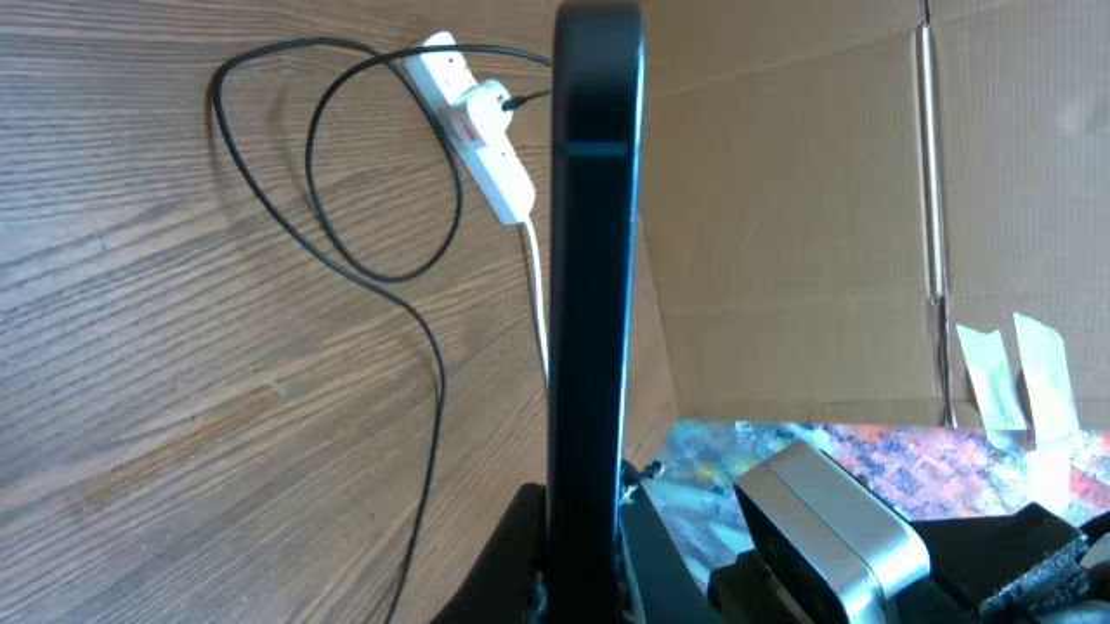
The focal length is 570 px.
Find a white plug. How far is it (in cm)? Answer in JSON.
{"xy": [463, 101], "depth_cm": 52.5}
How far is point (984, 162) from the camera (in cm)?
76.7
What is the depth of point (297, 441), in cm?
40.3
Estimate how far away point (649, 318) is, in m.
1.010
